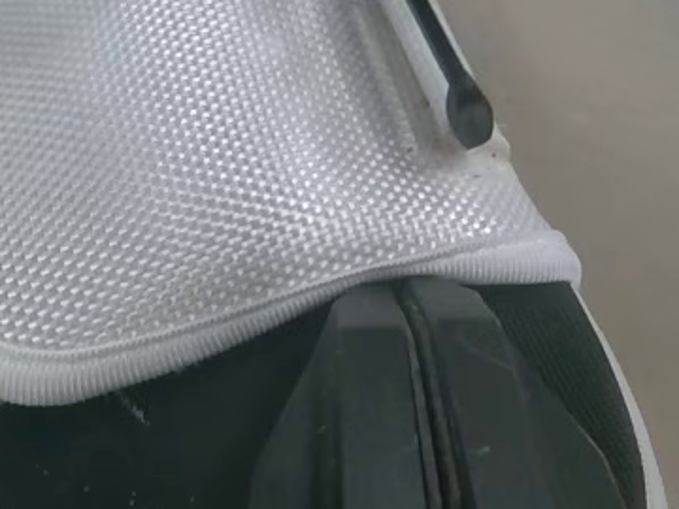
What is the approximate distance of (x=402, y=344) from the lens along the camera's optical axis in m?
0.07

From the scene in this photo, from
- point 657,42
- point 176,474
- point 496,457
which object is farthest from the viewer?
point 657,42

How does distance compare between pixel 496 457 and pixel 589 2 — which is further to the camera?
pixel 589 2

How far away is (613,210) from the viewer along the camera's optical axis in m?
0.11

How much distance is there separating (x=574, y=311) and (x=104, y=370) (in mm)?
63

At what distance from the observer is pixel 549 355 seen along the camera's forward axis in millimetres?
97

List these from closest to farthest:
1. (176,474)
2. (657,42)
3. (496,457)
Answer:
1. (496,457)
2. (176,474)
3. (657,42)

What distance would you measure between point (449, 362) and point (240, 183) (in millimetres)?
43

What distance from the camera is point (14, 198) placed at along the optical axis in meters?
0.10

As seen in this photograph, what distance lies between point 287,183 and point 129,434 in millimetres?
38

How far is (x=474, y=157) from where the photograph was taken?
0.10 meters

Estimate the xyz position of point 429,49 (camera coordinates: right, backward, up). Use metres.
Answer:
(0.012, -0.103, 0.028)

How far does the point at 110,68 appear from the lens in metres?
0.11

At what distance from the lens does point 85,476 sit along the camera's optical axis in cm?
9.1

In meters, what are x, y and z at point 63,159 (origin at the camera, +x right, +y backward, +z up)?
(-0.039, -0.105, 0.013)

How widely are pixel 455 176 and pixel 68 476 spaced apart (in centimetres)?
6.3

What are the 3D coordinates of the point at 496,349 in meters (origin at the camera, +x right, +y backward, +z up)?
(0.015, -0.072, -0.009)

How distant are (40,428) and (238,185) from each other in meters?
0.04

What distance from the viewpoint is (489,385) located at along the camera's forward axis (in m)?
0.07

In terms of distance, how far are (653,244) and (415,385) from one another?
2.28 inches

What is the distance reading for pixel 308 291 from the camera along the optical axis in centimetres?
9.1

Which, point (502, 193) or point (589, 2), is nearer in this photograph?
point (502, 193)

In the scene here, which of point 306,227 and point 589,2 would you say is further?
point 589,2
